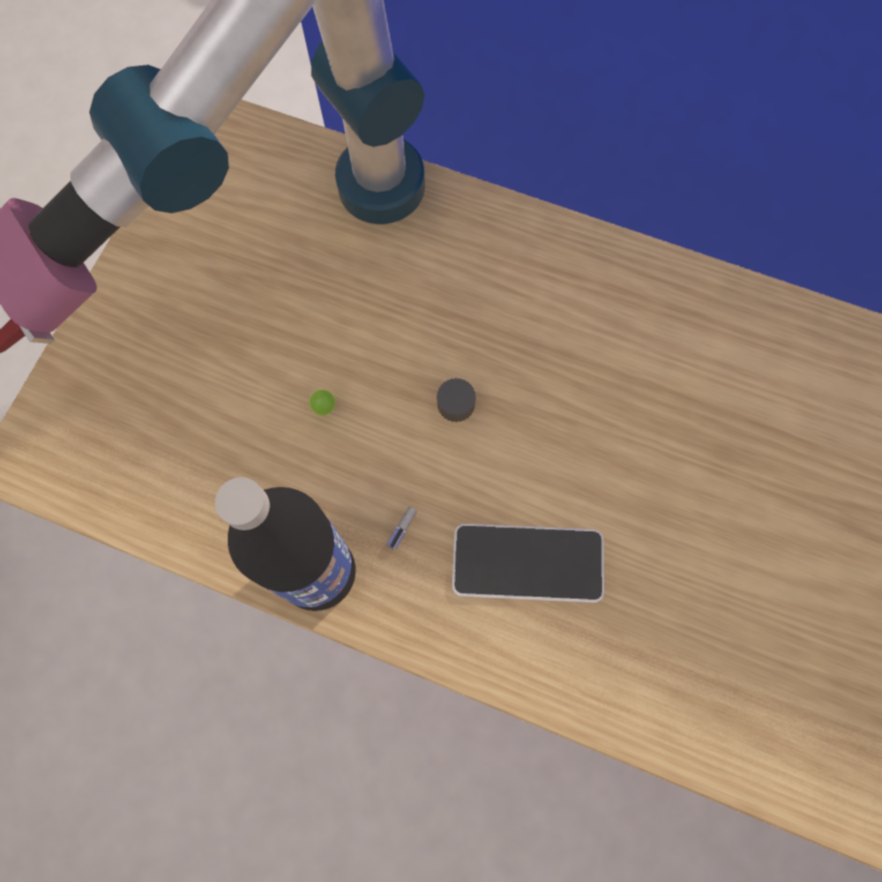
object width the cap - 38 millimetres
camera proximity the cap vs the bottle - the bottle
